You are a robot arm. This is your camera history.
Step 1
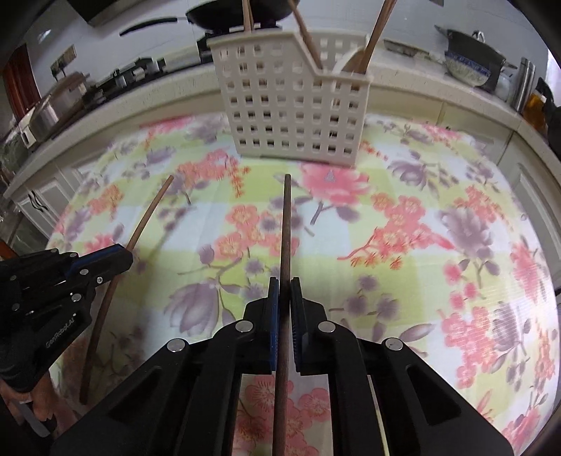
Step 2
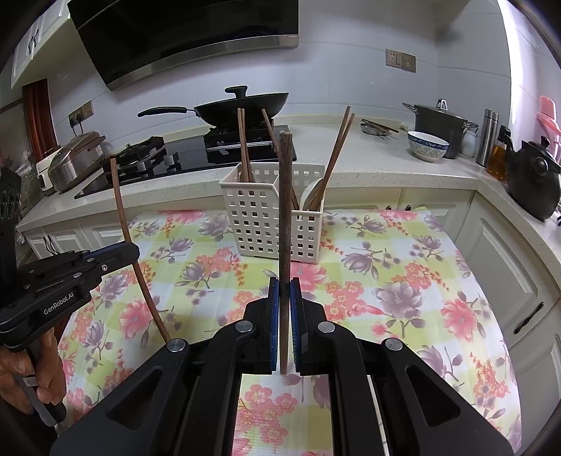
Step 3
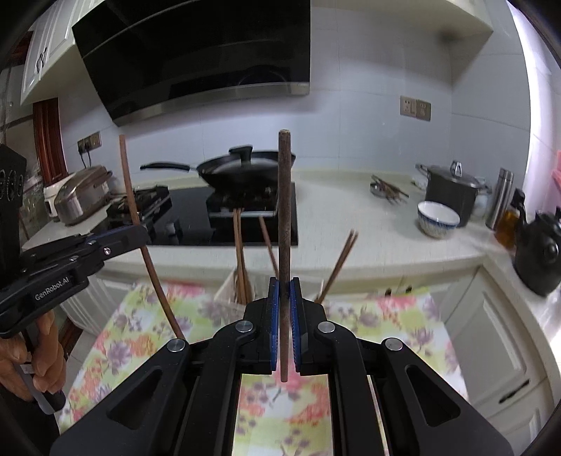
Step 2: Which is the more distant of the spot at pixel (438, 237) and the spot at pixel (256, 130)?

The spot at pixel (256, 130).

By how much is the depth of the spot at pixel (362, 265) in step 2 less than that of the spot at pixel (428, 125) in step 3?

16.1 inches.

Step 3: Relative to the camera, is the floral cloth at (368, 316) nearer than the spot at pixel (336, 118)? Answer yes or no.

Yes.

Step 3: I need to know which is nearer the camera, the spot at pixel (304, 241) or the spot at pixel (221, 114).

The spot at pixel (304, 241).

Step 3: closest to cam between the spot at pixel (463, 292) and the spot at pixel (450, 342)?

The spot at pixel (450, 342).

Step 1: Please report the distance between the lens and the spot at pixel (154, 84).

10.7 inches.

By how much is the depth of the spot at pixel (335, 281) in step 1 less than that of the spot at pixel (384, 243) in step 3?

13.0 inches.

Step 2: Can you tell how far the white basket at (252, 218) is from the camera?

12.8 inches.

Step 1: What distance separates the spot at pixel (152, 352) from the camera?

5.0 inches.

